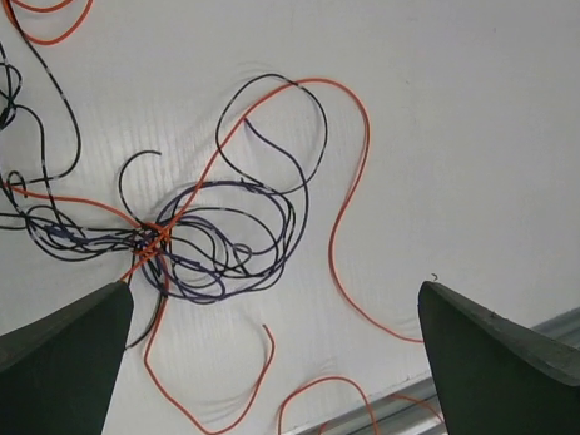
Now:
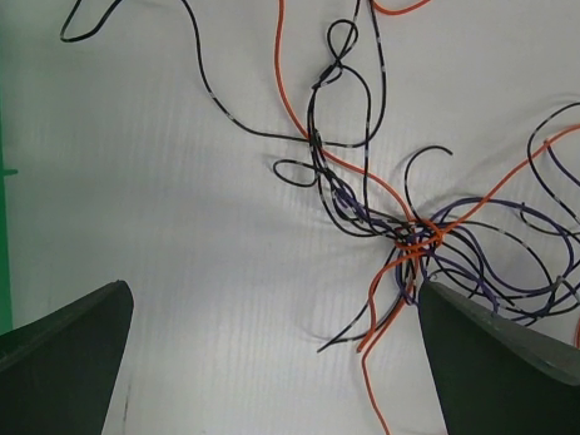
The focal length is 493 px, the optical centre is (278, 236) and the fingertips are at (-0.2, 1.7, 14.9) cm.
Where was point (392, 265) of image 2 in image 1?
[132, 272]
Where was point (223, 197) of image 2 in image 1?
out of view
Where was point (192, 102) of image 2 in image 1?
out of view
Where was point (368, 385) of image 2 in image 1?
[159, 379]
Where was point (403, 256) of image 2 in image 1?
[140, 260]
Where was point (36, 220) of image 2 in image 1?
out of view
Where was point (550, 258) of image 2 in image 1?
[271, 219]
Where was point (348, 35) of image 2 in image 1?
[8, 76]
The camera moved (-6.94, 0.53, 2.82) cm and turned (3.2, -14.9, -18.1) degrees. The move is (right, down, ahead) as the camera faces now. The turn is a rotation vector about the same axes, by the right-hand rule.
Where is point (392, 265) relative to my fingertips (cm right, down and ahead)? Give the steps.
Same point in image 1: (132, 272)
Lens distortion: small
With the camera's turn undone = (132, 272) rotated by (-3.2, 14.9, 18.1) degrees = (254, 272)
Parallax in x = 254 - 392 = -138 px
Pixels from centre = 254 - 278 = -24 px
Depth = (focal length · move right - pixels from centre · move ahead) / parallax = (493 · (-6.94) - (-24) · 2.82) / (-138) = (-3421.42 - (-67.68)) / (-138) = -3353.74 / (-138) = 24.3 cm
Right of the camera = (x - centre x) · depth / focal length = (392 - 278) · 24.3 / 493 = 5.6 cm
Down from the camera = (y - centre y) · depth / focal length = (265 - 236) · 24.3 / 493 = 1.4 cm
From the fingertips = (right, down, depth) - fingertips = (5.6, 1.4, 24.3) - (-0.2, 1.7, 14.9) = (5.8, -0.3, 9.4) cm
Between the fingers? no
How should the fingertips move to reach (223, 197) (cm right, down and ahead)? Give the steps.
Same point in image 1: out of view, so can't triangulate
Depth by eye ≈ 23.9 cm
Right of the camera = (x - centre x) · depth / focal length = (223 - 278) · 23.9 / 493 = -2.7 cm
Down from the camera = (y - centre y) · depth / focal length = (197 - 236) · 23.9 / 493 = -1.9 cm
From the fingertips = (right, down, depth) - fingertips = (-2.7, -1.9, 23.9) - (-0.2, 1.7, 14.9) = (-2.5, -3.6, 9.0) cm
Between the fingers? no
